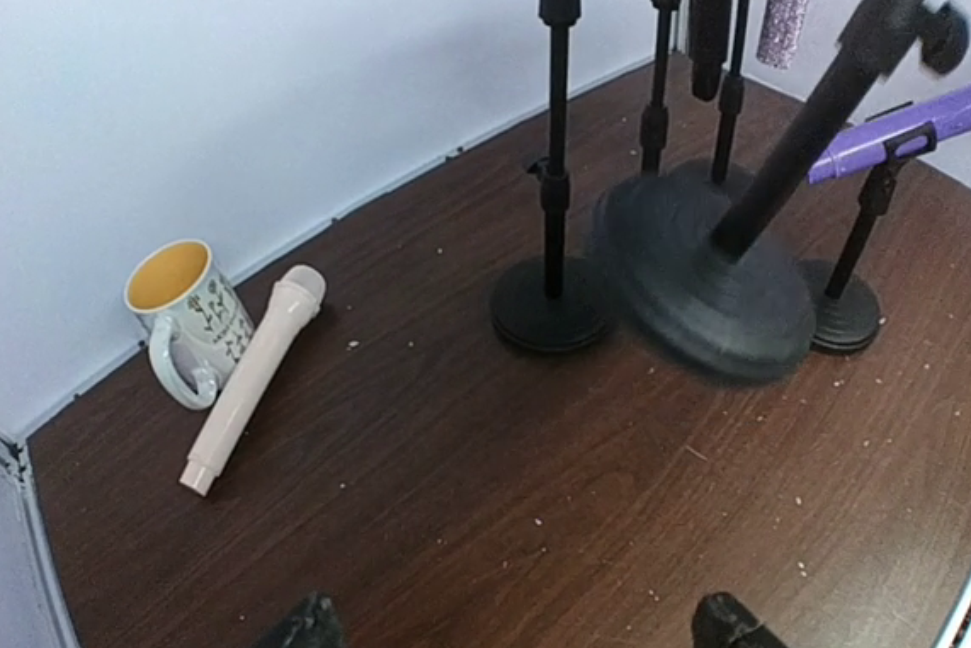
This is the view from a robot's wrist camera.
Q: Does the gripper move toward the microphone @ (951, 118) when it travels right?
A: yes
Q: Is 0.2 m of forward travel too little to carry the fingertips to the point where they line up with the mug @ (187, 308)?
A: yes
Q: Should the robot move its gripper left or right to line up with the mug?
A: left
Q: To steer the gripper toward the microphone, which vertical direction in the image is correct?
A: up
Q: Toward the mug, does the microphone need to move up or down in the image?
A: down
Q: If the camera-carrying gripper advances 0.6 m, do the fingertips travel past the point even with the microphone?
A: yes
